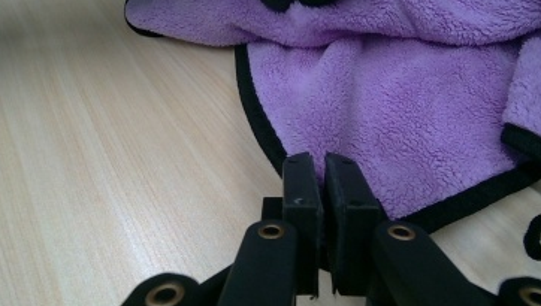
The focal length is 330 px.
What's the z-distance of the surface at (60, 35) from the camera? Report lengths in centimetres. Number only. 24.1
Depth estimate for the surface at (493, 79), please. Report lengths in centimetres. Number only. 16.3
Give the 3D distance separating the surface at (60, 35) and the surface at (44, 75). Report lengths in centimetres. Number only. 4.1
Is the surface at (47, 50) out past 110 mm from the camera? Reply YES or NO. YES
